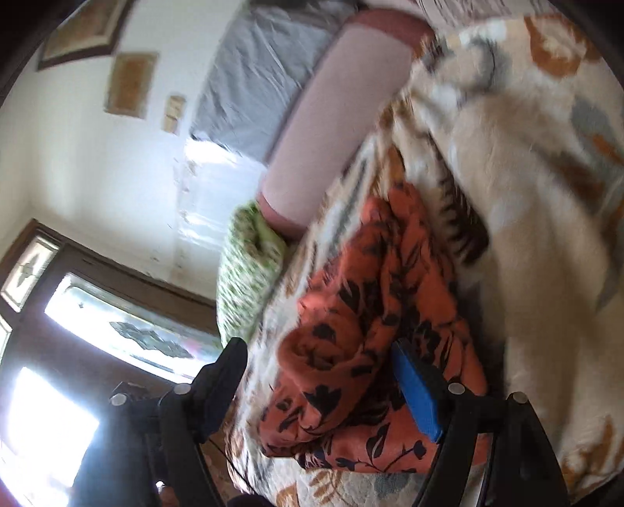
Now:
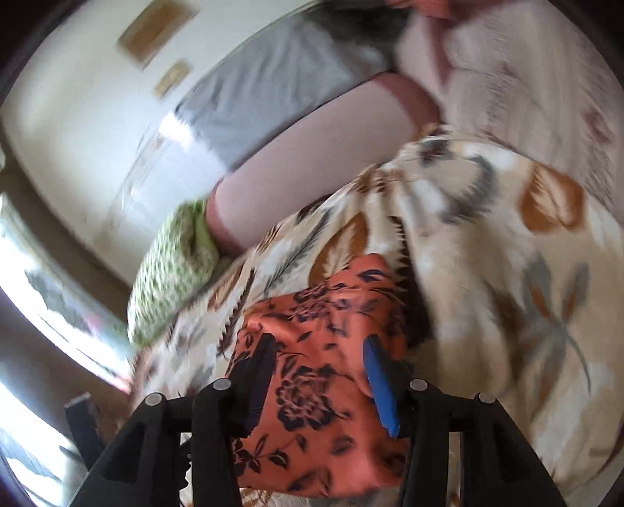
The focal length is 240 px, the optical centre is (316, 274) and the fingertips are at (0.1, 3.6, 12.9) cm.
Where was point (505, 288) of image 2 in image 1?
[559, 148]
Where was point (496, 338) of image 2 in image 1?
[571, 213]
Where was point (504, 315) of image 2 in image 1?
[573, 182]
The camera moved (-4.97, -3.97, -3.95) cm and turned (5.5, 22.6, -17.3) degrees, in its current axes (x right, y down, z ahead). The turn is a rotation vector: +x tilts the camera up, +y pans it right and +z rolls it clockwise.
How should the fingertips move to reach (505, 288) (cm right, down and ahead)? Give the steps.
In image 1: (559, 148)
Lens distortion: too large to triangulate
Depth ≈ 17.4 cm
Right of the camera ≈ 17.8 cm
Down from the camera ≈ 1.3 cm
Offset = (right, down, depth) - fingertips = (17.8, 1.3, 17.4) - (0.1, 3.6, 12.9) = (17.7, -2.3, 4.5) cm
Is that point where the fingertips would close? no
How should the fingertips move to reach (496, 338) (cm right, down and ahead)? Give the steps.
In image 1: (571, 213)
Lens distortion: too large to triangulate
Depth ≈ 14.1 cm
Right of the camera ≈ 13.9 cm
Down from the camera ≈ 4.9 cm
Offset = (right, down, depth) - fingertips = (13.9, 4.9, 14.1) - (0.1, 3.6, 12.9) = (13.8, 1.3, 1.2) cm
Is that point where the fingertips would close? no
